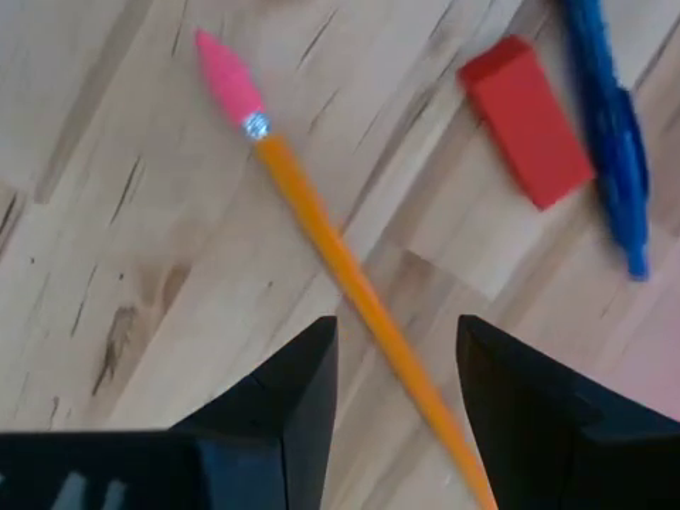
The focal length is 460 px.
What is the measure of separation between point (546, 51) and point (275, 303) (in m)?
0.113

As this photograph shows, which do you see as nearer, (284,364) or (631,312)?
(284,364)

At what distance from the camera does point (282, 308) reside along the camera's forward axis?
0.143 metres

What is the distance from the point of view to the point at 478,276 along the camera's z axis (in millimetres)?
146

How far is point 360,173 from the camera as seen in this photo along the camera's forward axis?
5.44 inches

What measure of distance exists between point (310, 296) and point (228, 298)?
2.5 centimetres

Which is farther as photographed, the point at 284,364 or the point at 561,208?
the point at 561,208

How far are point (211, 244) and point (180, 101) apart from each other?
0.136 ft

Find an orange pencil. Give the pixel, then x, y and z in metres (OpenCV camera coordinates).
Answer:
[323,240], at (-0.005, -0.005, 0.140)

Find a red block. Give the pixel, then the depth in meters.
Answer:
(529,121), 0.135 meters

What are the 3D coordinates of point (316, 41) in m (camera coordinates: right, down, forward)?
(-0.007, -0.061, 0.131)

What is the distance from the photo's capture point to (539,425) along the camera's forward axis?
6.7 cm

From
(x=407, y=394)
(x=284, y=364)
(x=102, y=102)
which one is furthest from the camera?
(x=407, y=394)

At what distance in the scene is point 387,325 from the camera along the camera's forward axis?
0.477ft

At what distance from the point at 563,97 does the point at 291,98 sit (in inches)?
3.28

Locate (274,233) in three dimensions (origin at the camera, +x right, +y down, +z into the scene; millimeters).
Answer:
(-20, -7, 139)

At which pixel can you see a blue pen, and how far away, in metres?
(608, 128), 0.136 metres

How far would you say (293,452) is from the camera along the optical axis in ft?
0.205

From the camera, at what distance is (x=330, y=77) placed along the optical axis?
0.436 feet

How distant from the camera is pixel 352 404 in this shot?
0.150 metres
